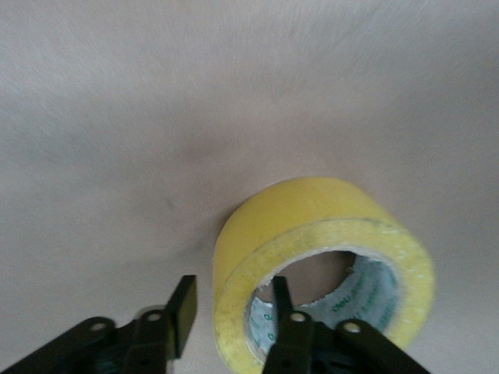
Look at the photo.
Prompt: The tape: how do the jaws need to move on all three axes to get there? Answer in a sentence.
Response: The fingertips need to go 3.1 cm to the right, 5.4 cm up and 3.4 cm back.

